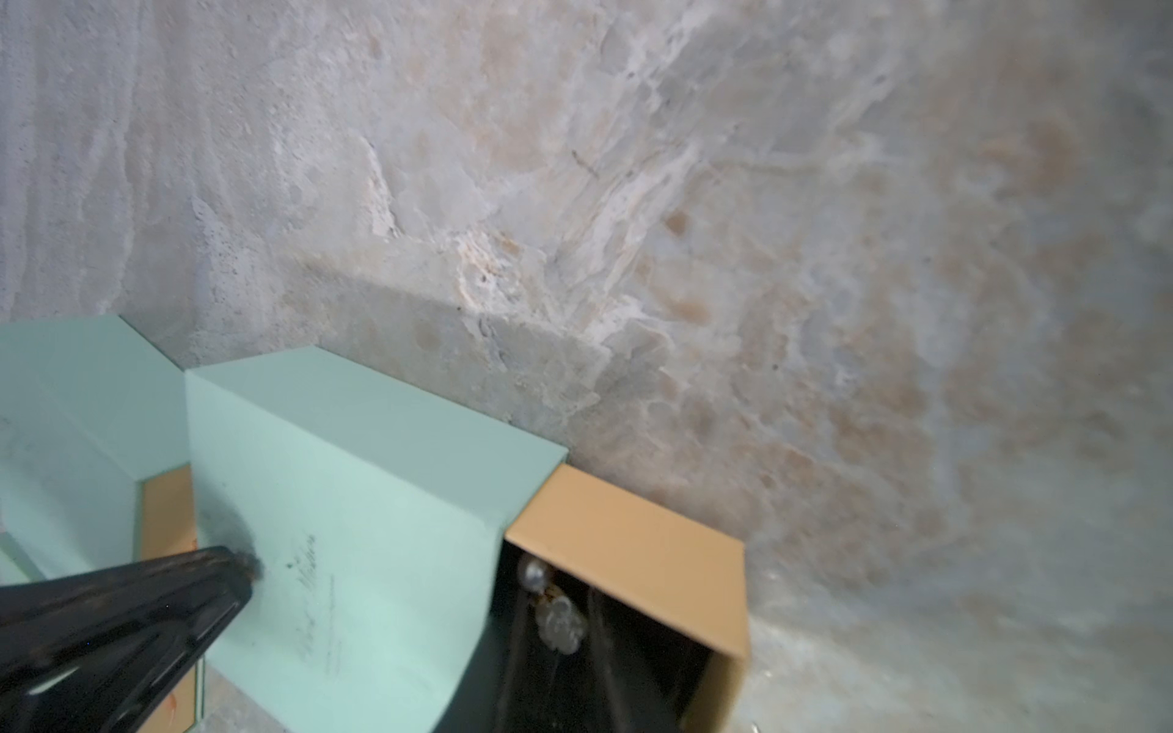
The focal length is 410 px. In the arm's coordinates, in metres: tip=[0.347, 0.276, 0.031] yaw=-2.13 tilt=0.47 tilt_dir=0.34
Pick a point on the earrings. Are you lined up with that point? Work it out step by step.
Earrings: at (559, 619)
Where the gripper would land: (563, 601)
Error right in the image ≈ 0.002 m
Error up in the image ≈ 0.001 m
Image right, in the arm's axes = (cos(yaw), sin(yaw)) = (cos(-2.13), sin(-2.13)) = (-0.531, -0.848)
Image up, in the arm's axes = (-sin(yaw), cos(yaw)) = (0.848, -0.531)
Move = error right × image right + error up × image up = 0.002 × (-0.531, -0.848) + 0.001 × (0.848, -0.531) = (0.000, -0.002) m
New position = tip + move = (0.347, 0.276) + (0.000, -0.002) = (0.347, 0.274) m
Length of the move = √(0.000² + (-0.002)²) = 0.002 m
Lined up (within 0.02 m)? 0.002 < 0.02, so yes
